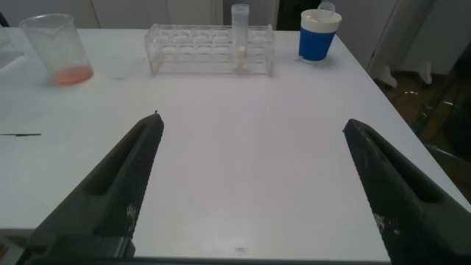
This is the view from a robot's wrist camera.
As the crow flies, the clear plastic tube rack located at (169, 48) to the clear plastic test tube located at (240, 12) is 6 inches.
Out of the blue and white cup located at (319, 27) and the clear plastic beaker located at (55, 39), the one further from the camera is the blue and white cup.
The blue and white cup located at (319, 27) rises 3 inches from the table.
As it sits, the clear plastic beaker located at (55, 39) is 4 inches tall.
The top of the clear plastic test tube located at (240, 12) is 4 inches above the table.
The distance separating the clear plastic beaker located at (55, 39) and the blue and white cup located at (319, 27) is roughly 18 inches.
